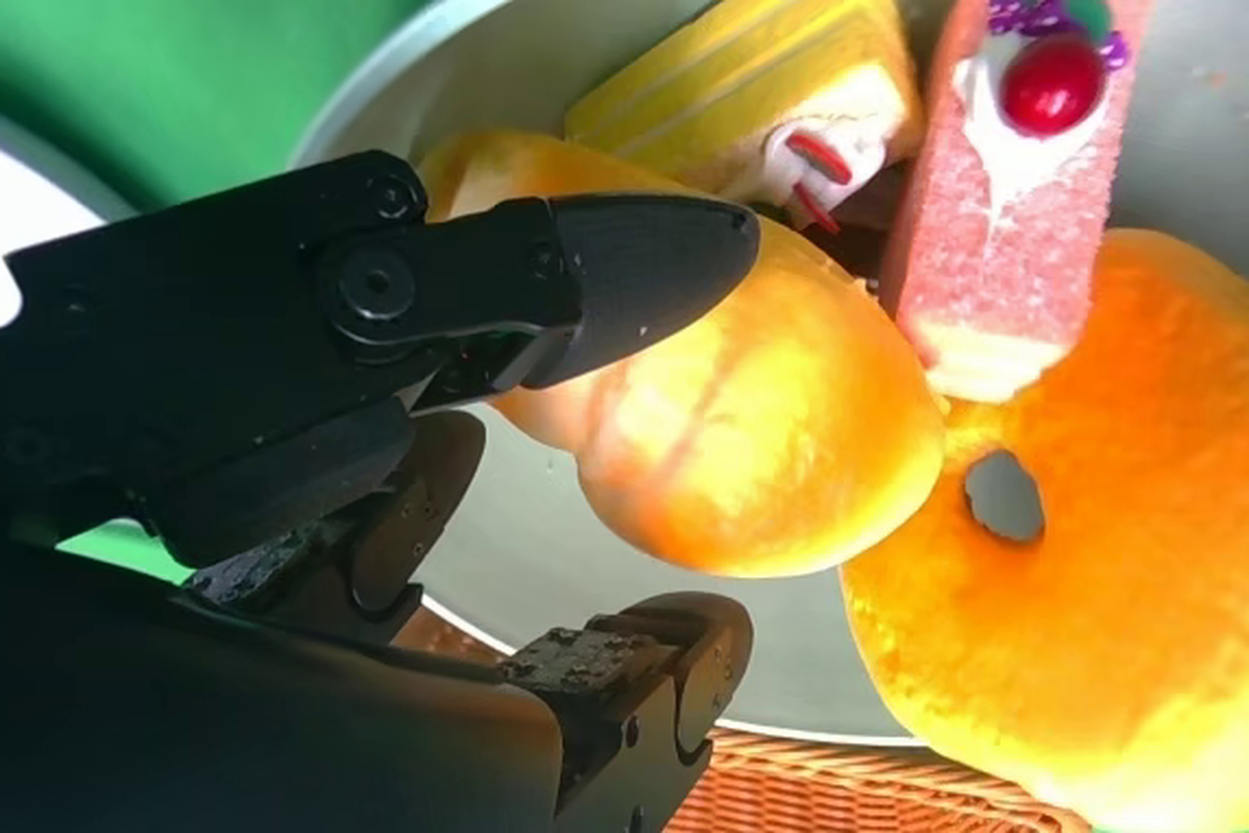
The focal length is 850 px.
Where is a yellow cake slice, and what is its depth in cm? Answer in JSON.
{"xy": [759, 86], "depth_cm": 14.2}
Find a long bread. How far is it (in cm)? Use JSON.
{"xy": [759, 419], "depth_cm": 12.3}
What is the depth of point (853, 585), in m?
0.193
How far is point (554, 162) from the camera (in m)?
0.124
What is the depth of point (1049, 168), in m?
0.126
